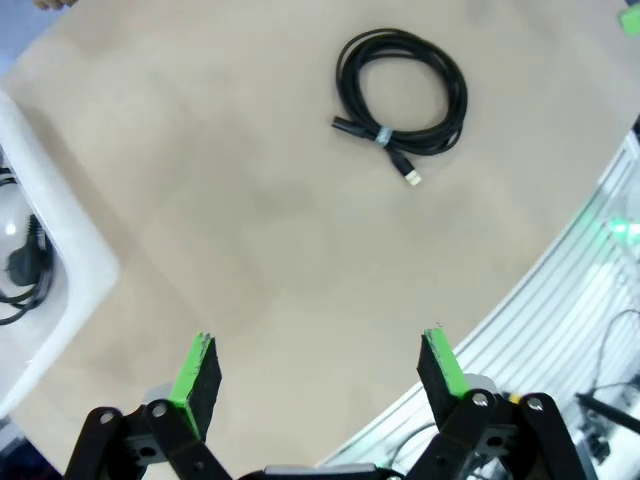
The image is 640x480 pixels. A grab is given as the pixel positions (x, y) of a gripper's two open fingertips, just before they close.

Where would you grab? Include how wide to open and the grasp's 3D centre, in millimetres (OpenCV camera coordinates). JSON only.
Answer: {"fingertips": [[351, 146], [375, 103]], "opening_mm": 52, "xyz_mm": [42, -117, 332]}

